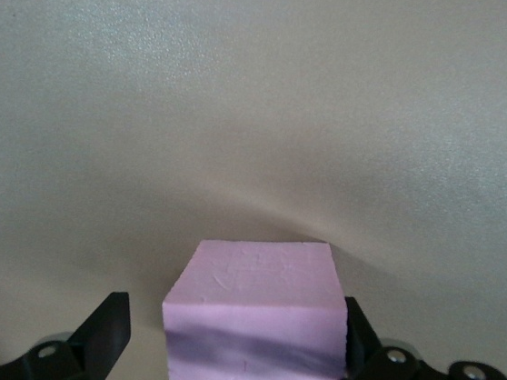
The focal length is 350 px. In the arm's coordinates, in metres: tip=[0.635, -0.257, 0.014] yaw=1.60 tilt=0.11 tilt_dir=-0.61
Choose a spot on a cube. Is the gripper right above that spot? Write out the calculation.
Cube: pixel (253, 294)
Going straight down, the gripper lands at: (233, 313)
Gap right in the picture ≈ 0.013 m
Gap up in the picture ≈ 0.028 m
Picture right, in the arm's axes = (cos(yaw), sin(yaw)) = (cos(1.60), sin(1.60)) = (-0.029, 1.000)
Picture up, in the arm's axes = (-sin(yaw), cos(yaw)) = (-1.000, -0.029)
Move = gap right * picture right + gap up * picture up = 0.013 * (-0.029, 1.000) + 0.028 * (-1.000, -0.029) = (-0.028, 0.012) m
Target = tip + move = (0.635, -0.257) + (-0.028, 0.012) = (0.607, -0.245) m
Length of the move = sqrt((-0.028)^2 + 0.012^2) = 0.030 m
Lined up (within 0.02 m)? 0.030 >= 0.02, so no
